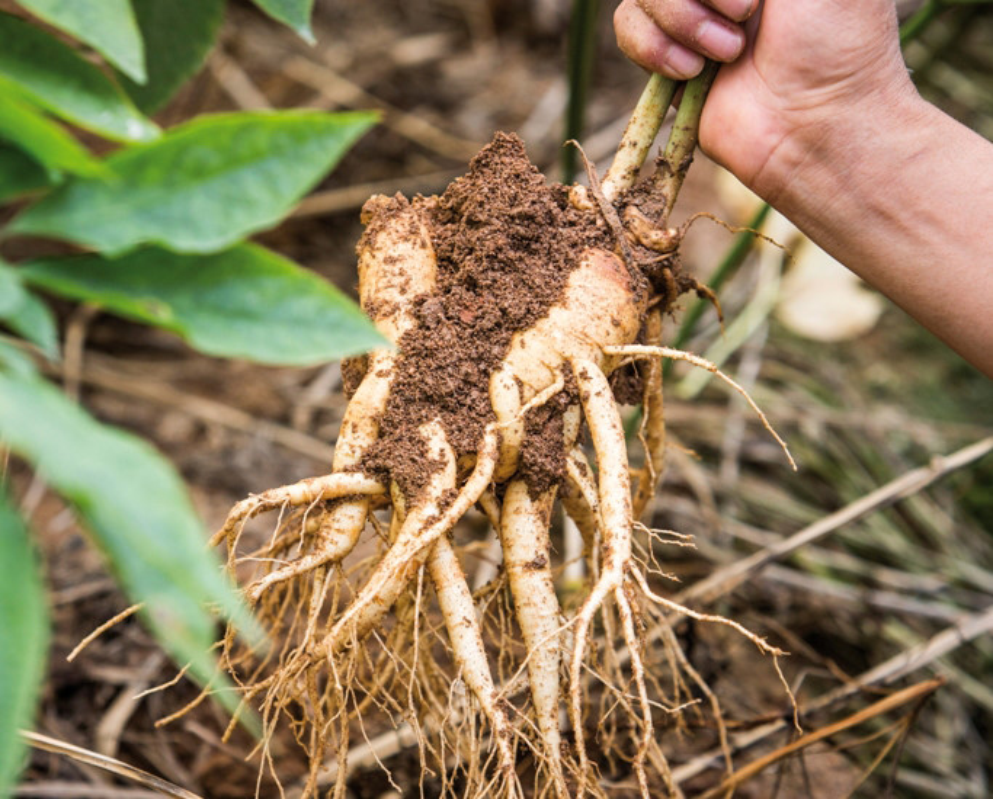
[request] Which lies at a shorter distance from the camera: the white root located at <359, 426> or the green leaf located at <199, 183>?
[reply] The green leaf
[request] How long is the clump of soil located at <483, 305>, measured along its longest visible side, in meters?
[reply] Around 0.131 meters
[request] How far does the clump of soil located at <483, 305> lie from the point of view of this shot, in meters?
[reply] Around 0.476 meters
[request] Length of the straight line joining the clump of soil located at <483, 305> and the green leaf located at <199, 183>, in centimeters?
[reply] Around 17.1 centimeters
